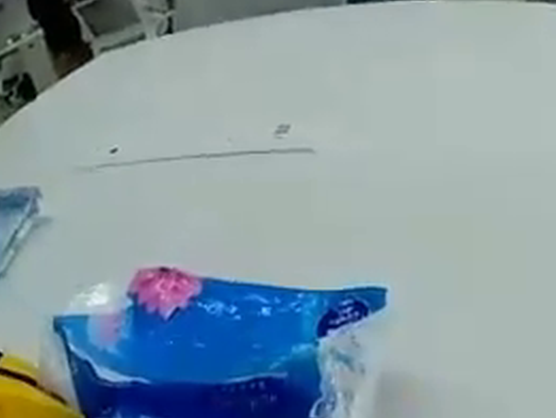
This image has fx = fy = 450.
**Question:** Length of the straight line joining the point at 58,9 and the point at 531,259?
A) 775.3 cm B) 525.0 cm C) 355.5 cm D) 240.7 cm
**Answer:** C

**Question:** Not the pixel distance, the real one: how far is the point at 96,252 from the point at 354,171?
A) 20.2 cm B) 11.6 cm
**Answer:** A

**Question:** Please report the distance between the lens and the point at 58,9.
A) 165.4 cm B) 285.9 cm
**Answer:** B

**Question:** Measure how far the point at 218,399 and the point at 292,205 are from each other.
A) 18.0 cm B) 34.0 cm C) 5.1 cm D) 9.6 cm
**Answer:** A

**Question:** Does the point at 354,171 sit beyond the 60 cm mark from the camera?
A) No B) Yes
**Answer:** A

**Question:** How much greater is the camera distance to the point at 96,252 than to the point at 218,399?
A) 17.8 cm B) 79.0 cm C) 37.5 cm
**Answer:** A

**Question:** How far off is the point at 292,205 from whoever took this picture?
A) 30.8 cm B) 65.1 cm C) 14.6 cm D) 6.9 cm
**Answer:** A

**Question:** Checking: how far is the point at 454,146 from my camera right now?
A) 53.9 cm B) 147.1 cm C) 32.7 cm D) 89.1 cm
**Answer:** C

